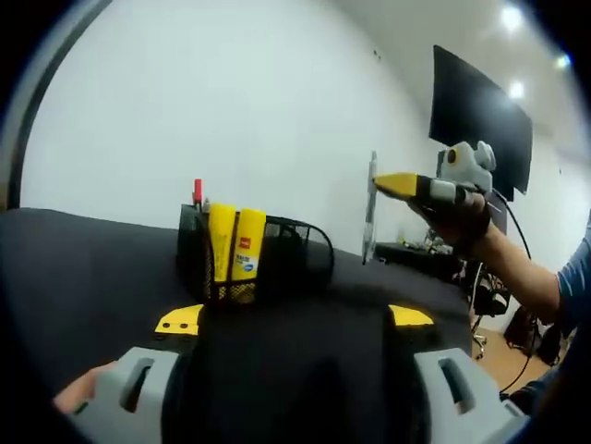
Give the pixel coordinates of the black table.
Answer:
(83,268)

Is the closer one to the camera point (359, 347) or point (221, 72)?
point (359, 347)

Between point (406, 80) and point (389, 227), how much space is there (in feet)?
5.255

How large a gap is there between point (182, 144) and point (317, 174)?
572 millimetres

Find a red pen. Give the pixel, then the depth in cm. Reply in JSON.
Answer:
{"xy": [197, 191], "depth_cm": 20.2}

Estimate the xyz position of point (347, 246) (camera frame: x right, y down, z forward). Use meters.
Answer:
(0.276, 0.133, 1.107)

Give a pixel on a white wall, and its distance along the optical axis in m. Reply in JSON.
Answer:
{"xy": [185, 111], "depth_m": 0.442}

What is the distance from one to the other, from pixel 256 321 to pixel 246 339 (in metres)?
0.034

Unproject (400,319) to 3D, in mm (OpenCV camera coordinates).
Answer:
(56, 53, 89)

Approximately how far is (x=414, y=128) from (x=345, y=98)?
1.128 m

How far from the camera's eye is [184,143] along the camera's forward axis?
46.9 centimetres

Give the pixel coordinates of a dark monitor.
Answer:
(480,106)

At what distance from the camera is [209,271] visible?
186 millimetres

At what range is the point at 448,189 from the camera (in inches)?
6.63

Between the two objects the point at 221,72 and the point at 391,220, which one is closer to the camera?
the point at 221,72

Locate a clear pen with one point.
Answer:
[370, 213]

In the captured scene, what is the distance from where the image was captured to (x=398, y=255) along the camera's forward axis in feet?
3.867

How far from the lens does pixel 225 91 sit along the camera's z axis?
1.672 ft

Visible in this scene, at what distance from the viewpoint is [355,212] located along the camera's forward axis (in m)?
1.094

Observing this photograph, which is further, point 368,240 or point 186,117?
point 186,117

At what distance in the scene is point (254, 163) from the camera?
64.9cm

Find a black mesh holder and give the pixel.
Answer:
(277, 264)

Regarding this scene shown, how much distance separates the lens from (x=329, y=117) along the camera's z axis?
0.840 meters
